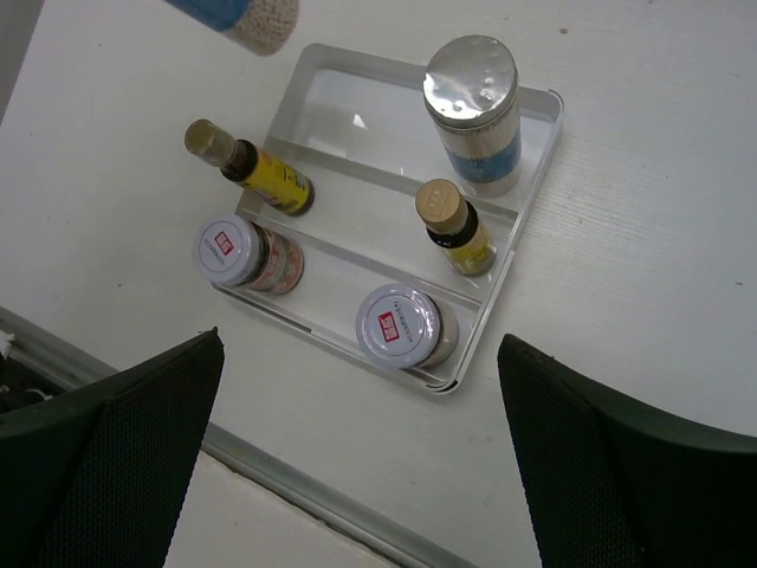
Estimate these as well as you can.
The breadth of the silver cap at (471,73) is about 0.06 metres.
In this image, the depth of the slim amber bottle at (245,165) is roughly 0.38 metres.
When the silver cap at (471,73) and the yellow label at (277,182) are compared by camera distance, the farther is the yellow label.
